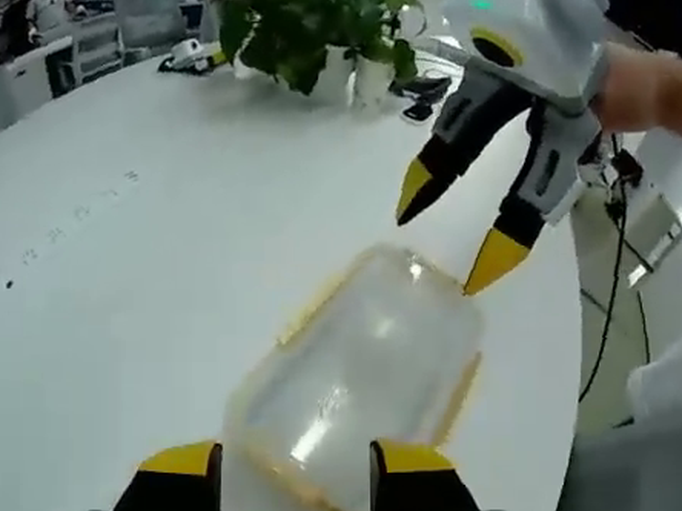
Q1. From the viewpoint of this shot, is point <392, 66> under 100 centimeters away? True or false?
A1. true

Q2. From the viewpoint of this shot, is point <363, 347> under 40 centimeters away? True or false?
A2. true

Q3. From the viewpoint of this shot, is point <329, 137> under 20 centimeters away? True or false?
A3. false

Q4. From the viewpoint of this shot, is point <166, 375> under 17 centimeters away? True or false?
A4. false

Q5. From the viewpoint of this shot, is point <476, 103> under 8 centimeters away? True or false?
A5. false

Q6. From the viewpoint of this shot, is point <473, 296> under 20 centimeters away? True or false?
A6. false

